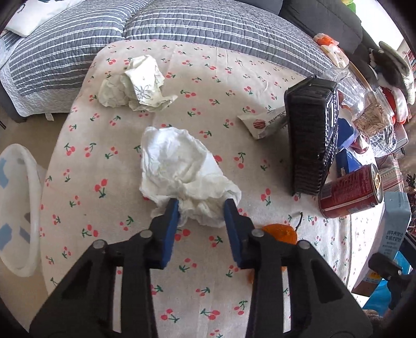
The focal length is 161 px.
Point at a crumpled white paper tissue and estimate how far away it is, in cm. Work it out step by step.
Pixel: (182, 172)
Opposite edges: (141, 176), (228, 178)
Size in the image = sqrt((228 - 141)**2 + (178 - 176)**2) = 87 px
True size ~ 6.9 cm
Depth = focal length * true size / size in the image = 161 * 6.9 / 87 = 12.8 cm
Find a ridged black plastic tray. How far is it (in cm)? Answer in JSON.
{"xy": [312, 135], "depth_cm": 10.5}
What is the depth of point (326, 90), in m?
0.102
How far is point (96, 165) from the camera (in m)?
0.129
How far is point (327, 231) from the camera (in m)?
0.150
